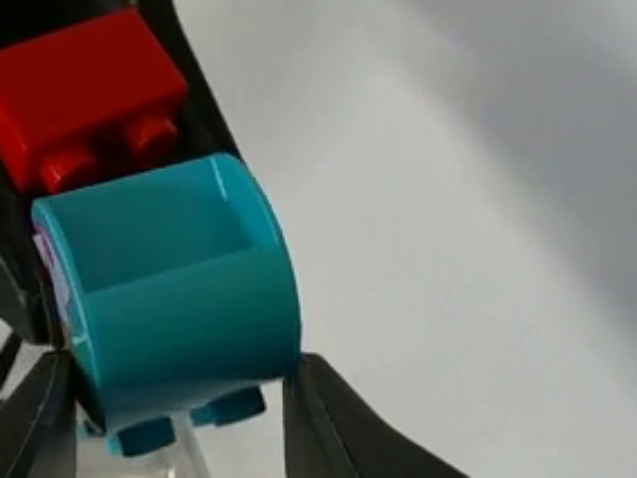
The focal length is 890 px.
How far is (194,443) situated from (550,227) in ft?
1.10

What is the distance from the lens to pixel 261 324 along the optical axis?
0.13 m

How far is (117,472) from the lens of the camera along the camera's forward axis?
560 mm

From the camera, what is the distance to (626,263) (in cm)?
26.2

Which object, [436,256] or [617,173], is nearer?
[617,173]

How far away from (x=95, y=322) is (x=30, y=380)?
0.01 m

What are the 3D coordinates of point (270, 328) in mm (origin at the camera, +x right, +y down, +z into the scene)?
(-7, 13, 131)

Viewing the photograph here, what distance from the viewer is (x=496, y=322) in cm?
30.9

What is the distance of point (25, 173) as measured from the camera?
14.3cm

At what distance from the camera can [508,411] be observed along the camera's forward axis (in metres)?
0.30

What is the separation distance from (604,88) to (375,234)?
0.420 feet

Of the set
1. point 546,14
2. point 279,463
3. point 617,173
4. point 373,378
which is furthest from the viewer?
point 279,463

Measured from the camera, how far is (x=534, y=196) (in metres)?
0.29

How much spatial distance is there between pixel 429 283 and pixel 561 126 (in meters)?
0.09

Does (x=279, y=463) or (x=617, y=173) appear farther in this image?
(x=279, y=463)

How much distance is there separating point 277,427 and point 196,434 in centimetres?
12.1

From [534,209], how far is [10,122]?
19.5cm

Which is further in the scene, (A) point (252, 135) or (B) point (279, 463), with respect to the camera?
(A) point (252, 135)

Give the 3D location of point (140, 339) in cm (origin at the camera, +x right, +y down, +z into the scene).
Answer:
(-2.6, 1.4, 12.4)

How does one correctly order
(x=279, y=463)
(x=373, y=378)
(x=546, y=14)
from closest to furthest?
1. (x=546, y=14)
2. (x=373, y=378)
3. (x=279, y=463)

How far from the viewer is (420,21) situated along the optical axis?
351mm

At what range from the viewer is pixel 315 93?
424 mm

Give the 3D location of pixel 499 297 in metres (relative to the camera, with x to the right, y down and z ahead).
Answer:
(0.060, 0.020, 0.308)
